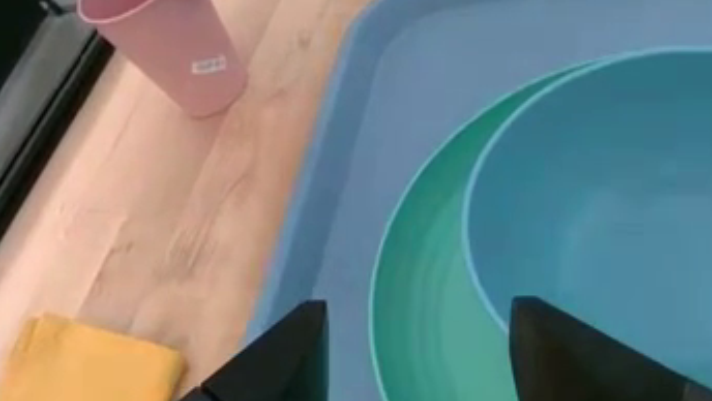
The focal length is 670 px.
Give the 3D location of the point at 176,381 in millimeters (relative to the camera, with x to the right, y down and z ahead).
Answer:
(-98, 99, 363)

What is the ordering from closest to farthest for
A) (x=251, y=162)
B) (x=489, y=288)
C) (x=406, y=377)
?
(x=489, y=288) < (x=406, y=377) < (x=251, y=162)

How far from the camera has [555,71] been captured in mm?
392

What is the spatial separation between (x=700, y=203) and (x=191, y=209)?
0.302 meters

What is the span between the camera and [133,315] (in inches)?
16.08

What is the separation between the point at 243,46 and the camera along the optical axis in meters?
0.533

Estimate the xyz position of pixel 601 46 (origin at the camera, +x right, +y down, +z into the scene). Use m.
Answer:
(0.142, -0.090, 0.390)

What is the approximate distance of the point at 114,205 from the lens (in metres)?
0.478

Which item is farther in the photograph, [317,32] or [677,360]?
[317,32]

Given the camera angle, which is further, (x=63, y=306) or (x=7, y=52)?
(x=7, y=52)

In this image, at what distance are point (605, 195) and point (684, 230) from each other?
1.47 inches

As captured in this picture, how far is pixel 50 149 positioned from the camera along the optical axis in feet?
1.804

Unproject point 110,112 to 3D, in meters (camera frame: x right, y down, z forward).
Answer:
(-0.202, -0.073, 0.550)

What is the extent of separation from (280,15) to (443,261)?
11.58 inches

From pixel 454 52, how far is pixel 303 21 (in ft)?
0.470

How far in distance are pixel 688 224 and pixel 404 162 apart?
15.9cm

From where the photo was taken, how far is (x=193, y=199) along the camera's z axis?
0.450m

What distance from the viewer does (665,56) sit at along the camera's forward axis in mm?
265

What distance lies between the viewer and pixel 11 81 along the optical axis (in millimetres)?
2555

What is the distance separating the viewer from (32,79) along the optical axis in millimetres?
2570

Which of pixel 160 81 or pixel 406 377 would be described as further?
pixel 160 81

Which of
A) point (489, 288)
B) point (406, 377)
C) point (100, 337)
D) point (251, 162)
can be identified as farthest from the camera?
point (251, 162)

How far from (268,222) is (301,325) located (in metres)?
0.323
